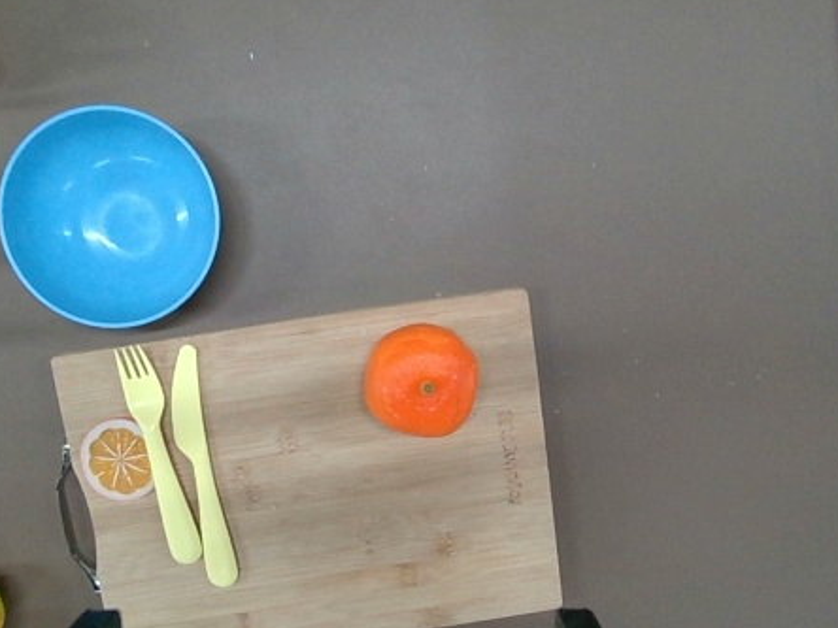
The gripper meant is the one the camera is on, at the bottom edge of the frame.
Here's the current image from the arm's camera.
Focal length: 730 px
**How far does the yellow fork at pixel (140, 383) sit from the gripper fingertips? No need to be exact. Reply in plain English.**
The yellow fork at pixel (140, 383) is located 37 cm from the end effector's fingertips.

**Is the gripper more to the left than the orange at pixel (421, 374) is?**
Yes

**With depth held fixed, what translation aligns the gripper with the blue bowl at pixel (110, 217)? No need to be exact. Reply in plain English.**
Depth aside, aligning with the blue bowl needs a move of 17 cm to the left and 12 cm up.

**Determine the axial distance between the fingertips and the blue bowl. No need to be exact. Reply in plain English.**
Ignoring sideways offset, the blue bowl is ahead of the fingertips along the gripper's axis by 33 cm.

**Which vertical way does the arm shift, in its camera's picture, to aim straight at the orange at pixel (421, 374)? Reply in plain English.**
To line up on the orange at pixel (421, 374), the camera view shows the gripper should go up.

